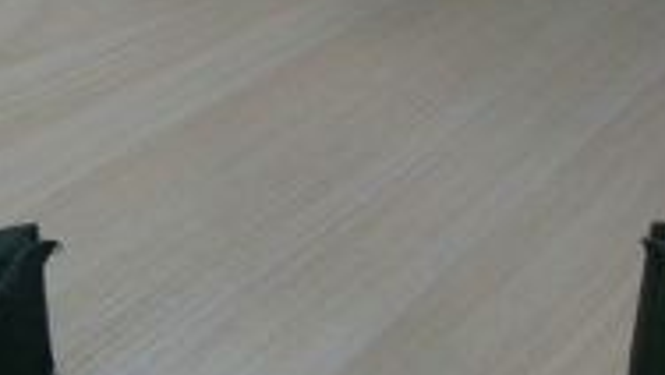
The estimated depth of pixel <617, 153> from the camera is 8.7 in.
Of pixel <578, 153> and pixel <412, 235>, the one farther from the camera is pixel <578, 153>.
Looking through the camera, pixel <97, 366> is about 6.0 in away.
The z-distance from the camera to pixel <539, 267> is 7.4 in.
